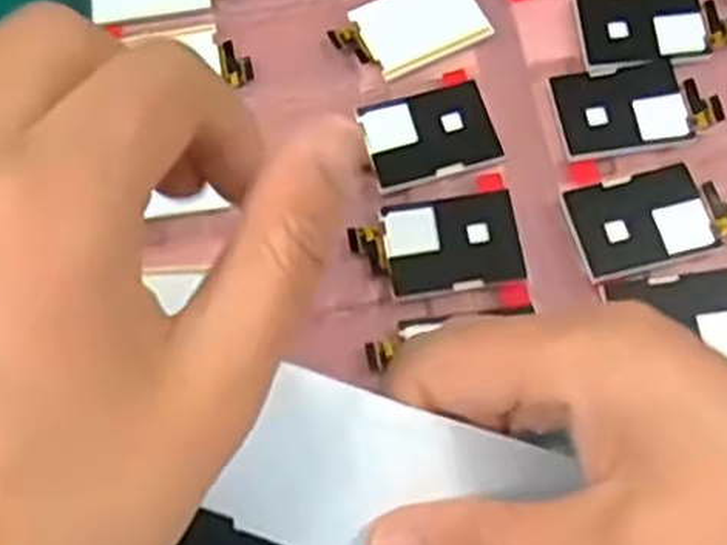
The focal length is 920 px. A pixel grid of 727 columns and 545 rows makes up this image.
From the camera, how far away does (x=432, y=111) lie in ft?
1.121

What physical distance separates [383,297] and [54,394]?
18.8 centimetres

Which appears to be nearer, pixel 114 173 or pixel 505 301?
pixel 114 173

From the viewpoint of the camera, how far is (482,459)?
8.51 inches

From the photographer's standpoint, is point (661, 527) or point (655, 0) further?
point (655, 0)

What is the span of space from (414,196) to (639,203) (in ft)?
0.260

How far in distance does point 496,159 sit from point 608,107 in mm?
47

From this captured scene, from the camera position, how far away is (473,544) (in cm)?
19.6

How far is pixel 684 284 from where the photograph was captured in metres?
0.312

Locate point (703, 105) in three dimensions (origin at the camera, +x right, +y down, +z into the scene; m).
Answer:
(0.125, -0.061, 0.338)

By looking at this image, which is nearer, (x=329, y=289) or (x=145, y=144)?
(x=145, y=144)

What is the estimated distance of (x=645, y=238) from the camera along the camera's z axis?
0.318 m

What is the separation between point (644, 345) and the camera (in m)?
0.188

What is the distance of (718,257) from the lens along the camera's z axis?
1.037 ft

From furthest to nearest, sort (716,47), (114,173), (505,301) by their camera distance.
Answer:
(716,47) > (505,301) > (114,173)

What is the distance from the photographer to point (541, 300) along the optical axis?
0.313 m

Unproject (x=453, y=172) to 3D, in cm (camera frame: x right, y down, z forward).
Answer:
(3.3, -3.6, 33.5)

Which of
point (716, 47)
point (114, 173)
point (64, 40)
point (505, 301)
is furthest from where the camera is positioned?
point (716, 47)

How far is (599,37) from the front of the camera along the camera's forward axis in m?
0.352

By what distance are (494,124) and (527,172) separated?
25 mm

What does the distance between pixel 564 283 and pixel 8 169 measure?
0.695ft

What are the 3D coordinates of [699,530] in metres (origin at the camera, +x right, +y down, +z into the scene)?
(0.064, 0.049, 0.175)

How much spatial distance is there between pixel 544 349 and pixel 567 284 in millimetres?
126
